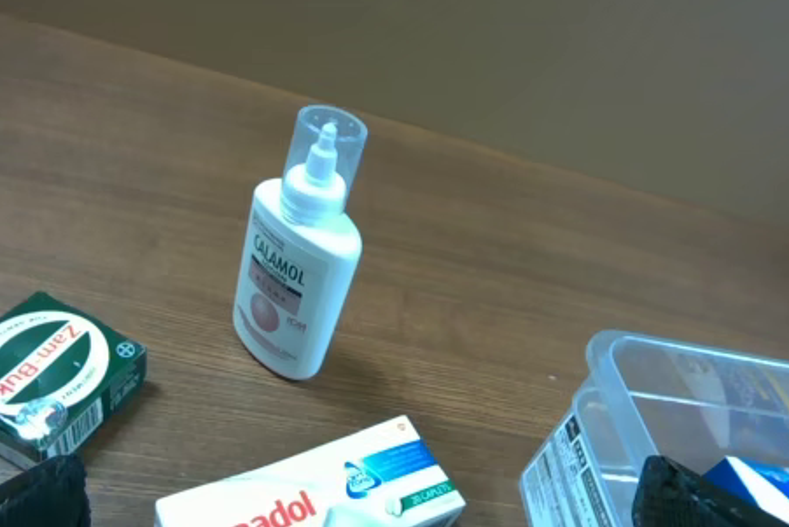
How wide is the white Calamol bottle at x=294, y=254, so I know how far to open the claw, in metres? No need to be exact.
0.06 metres
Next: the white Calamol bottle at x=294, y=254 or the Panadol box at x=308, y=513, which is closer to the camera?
the Panadol box
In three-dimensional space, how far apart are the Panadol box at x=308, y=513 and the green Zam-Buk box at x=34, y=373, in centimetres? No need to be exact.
13 centimetres
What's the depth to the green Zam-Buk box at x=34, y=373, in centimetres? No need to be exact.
24 centimetres
